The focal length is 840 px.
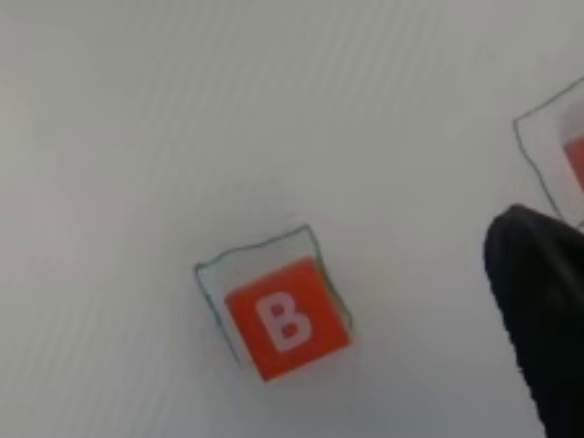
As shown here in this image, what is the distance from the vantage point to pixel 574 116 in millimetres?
286

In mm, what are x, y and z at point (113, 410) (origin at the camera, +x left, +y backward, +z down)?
(59, -275, 64)

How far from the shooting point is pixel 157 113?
0.276 m

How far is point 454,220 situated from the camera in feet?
0.930

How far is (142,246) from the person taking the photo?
0.276 meters

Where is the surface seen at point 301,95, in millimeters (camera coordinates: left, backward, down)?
(-2, -280, -39)

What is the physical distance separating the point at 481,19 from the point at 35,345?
0.177m

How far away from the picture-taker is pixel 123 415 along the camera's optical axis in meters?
0.275

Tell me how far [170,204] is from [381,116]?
7.2 cm

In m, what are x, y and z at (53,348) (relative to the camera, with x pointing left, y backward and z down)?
(0.080, -0.273, 0.043)

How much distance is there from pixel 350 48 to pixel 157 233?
0.085 meters

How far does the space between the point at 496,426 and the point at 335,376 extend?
52 mm

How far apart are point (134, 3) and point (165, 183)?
60 millimetres

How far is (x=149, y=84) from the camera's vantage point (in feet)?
0.906

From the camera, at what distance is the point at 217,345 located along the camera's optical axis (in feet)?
0.911

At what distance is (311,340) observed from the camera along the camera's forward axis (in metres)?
0.266

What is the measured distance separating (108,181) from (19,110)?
1.51 inches

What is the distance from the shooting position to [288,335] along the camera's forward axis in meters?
0.265
